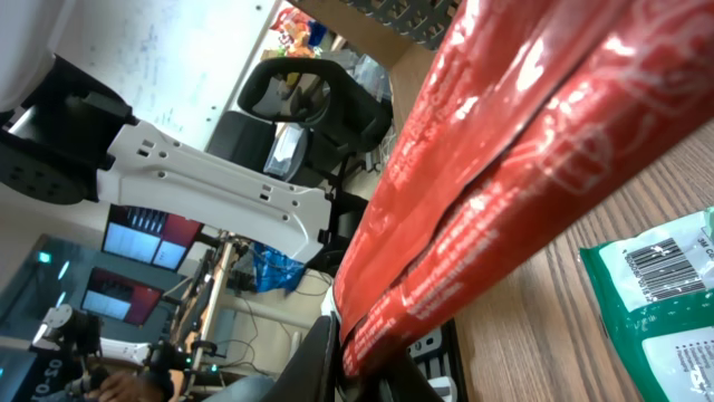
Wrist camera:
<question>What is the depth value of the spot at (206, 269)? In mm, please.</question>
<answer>1691</answer>
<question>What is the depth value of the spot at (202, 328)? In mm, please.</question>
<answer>1323</answer>
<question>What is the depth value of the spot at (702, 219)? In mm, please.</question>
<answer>228</answer>
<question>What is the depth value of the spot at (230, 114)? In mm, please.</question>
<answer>2794</answer>
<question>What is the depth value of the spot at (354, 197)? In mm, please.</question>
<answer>402</answer>
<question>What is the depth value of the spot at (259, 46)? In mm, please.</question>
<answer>2424</answer>
